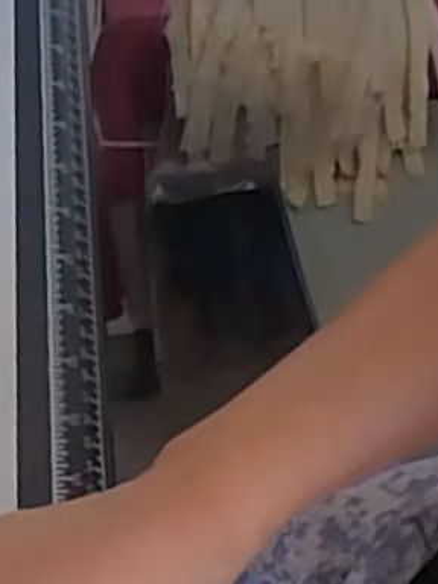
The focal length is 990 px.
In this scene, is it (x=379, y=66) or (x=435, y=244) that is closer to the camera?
(x=435, y=244)

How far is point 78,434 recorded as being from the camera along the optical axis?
39.2 cm

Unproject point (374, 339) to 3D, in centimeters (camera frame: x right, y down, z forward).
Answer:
(5.6, 1.7, 35.5)

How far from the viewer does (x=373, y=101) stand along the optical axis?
75.0 centimetres

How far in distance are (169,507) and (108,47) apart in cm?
53.3

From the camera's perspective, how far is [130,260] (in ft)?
3.58

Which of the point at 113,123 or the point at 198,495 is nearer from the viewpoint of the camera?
the point at 198,495

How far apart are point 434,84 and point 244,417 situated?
0.54 m

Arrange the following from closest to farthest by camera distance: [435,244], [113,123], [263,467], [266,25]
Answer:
[263,467] → [435,244] → [266,25] → [113,123]

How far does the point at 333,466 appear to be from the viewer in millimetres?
326

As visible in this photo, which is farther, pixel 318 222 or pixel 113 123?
pixel 113 123

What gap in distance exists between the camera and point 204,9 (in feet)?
2.40

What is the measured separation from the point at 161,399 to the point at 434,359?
85.6cm

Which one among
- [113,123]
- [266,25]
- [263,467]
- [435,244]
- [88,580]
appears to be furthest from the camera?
[113,123]

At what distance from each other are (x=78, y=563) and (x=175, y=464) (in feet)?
0.16

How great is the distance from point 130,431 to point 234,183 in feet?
1.48

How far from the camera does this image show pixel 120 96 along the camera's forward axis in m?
0.83

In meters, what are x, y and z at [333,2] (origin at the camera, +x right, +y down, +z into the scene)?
(0.088, -0.221, 0.748)

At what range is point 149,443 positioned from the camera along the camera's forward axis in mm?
1171

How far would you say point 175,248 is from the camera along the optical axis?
3.492 ft

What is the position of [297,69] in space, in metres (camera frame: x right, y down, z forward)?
(0.060, -0.169, 0.746)

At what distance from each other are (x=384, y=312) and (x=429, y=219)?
44.7 cm

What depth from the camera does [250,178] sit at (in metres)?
0.82
